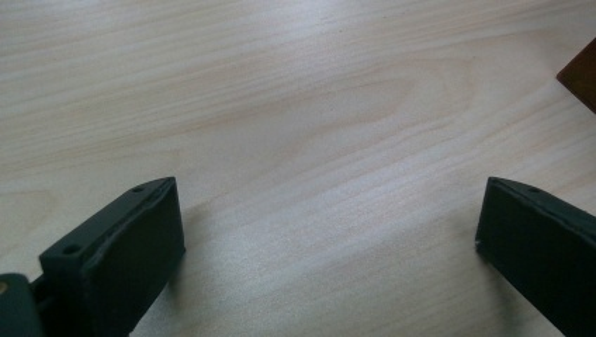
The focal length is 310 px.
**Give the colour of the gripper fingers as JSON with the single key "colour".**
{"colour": "black"}

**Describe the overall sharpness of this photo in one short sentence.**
The photo looks slightly soft and a little grainy.

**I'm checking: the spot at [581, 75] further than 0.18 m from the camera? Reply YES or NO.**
NO

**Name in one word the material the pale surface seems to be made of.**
Wood

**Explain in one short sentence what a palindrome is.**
A palindrome is a word or phrase that reads the same forwards and backwards.

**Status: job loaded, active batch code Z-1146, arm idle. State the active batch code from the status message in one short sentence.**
The active batch code is Z-1146.

